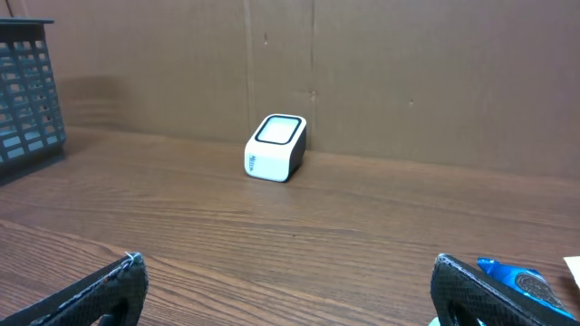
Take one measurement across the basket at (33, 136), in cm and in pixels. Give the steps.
Physical size ≈ 26.4 cm
Edge pixels: (32, 19), (32, 160)
Apparent size = 160 − 19 = 141 px
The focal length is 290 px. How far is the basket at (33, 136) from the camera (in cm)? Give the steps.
Distance = focal length × physical size ÷ apparent size = 290 × 26.4 ÷ 141 = 54.3 cm
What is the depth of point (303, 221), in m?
0.425
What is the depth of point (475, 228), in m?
0.399
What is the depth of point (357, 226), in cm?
40.9
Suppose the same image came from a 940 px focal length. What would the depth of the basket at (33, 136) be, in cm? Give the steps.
Distance = focal length × physical size ÷ apparent size = 940 × 26.4 ÷ 141 = 176.0 cm
